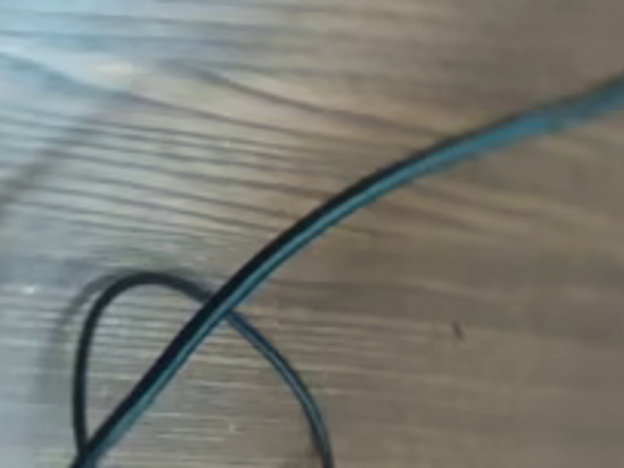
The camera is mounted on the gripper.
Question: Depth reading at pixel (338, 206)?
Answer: 0.385 metres

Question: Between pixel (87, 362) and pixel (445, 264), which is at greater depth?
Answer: pixel (445, 264)

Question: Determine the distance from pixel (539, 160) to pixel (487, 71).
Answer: 0.045 metres

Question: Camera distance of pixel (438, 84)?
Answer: 0.394 metres

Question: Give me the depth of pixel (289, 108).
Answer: 0.369 metres

